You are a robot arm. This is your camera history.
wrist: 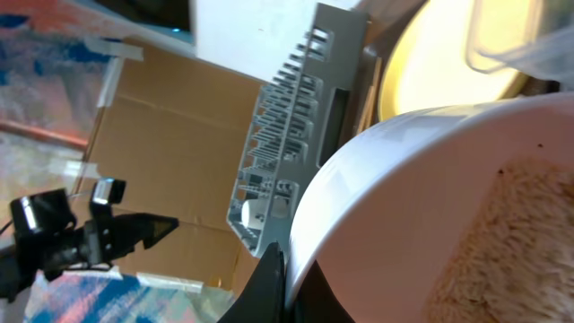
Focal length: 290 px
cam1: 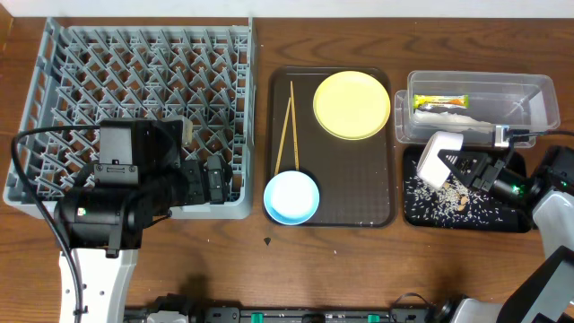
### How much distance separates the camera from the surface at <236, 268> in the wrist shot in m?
1.093m.

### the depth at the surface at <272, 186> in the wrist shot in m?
0.476m.

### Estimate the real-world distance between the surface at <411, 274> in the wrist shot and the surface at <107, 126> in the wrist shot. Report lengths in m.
1.116m.

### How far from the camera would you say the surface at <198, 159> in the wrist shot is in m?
1.081m.

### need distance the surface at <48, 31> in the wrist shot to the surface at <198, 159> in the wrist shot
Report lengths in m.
0.649m.

